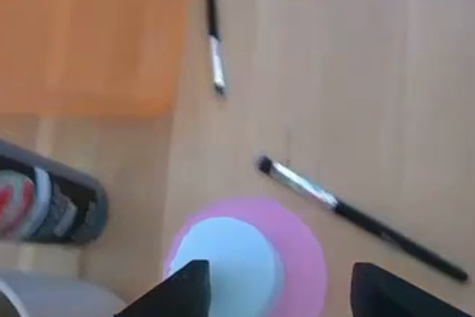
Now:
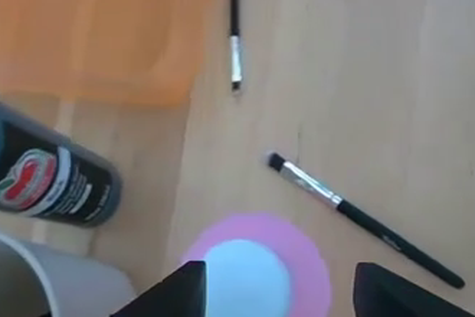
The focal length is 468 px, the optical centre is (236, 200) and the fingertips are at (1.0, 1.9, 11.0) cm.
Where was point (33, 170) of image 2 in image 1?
[9, 194]
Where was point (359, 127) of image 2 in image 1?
[349, 122]
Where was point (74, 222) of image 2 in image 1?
[61, 243]
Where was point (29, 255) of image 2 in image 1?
[5, 286]
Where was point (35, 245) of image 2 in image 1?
[13, 276]
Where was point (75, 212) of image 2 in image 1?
[61, 233]
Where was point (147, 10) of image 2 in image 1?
[122, 19]
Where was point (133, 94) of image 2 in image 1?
[113, 106]
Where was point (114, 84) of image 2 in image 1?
[91, 97]
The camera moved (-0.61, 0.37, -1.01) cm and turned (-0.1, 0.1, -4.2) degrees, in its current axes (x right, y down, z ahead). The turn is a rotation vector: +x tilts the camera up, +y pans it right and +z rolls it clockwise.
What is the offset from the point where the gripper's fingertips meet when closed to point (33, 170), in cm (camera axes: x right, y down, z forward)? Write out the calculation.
Same point in image 1: (9, 194)
Lens distortion: small
With the camera's turn undone = (9, 194) rotated by (0.1, -0.1, 4.2) degrees = (9, 177)
Shift in x = 9 - 33 = -24 px
Pixels from centre = 9 - 236 = -227 px
Depth = (focal length * move right - pixels from centre * move ahead) / shift = (468 * (-0.61) - (-227) * (-1.01)) / (-24) = (-285.48 - 229.27) / (-24) = -514.75 / (-24) = 21.4 cm
Right of the camera = (x - centre x) * depth / focal length = (33 - 236) * 21.4 / 468 = -9.3 cm
Down from the camera = (y - centre y) * depth / focal length = (170 - 200) * 21.4 / 468 = -1.4 cm
From the fingertips = (right, down, depth) - fingertips = (-9.3, -1.4, 21.4) - (1.0, 1.9, 11.0) = (-10.3, -3.3, 10.4) cm
Would closing now pinch that exact spot? no
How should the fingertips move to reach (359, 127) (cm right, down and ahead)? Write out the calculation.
Same point in image 1: (349, 122)
Lens distortion: small
With the camera's turn undone = (349, 122) rotated by (0.1, -0.1, 4.2) degrees = (354, 130)
Shift in x = 354 - 359 = -5 px, too small to triangulate
Depth ~ 28.6 cm
Right of the camera = (x - centre x) * depth / focal length = (359 - 236) * 28.6 / 468 = 7.5 cm
Down from the camera = (y - centre y) * depth / focal length = (127 - 200) * 28.6 / 468 = -4.5 cm
From the fingertips = (right, down, depth) - fingertips = (7.5, -4.5, 28.6) - (1.0, 1.9, 11.0) = (6.5, -6.4, 17.6) cm
Would closing now pinch that exact spot? no
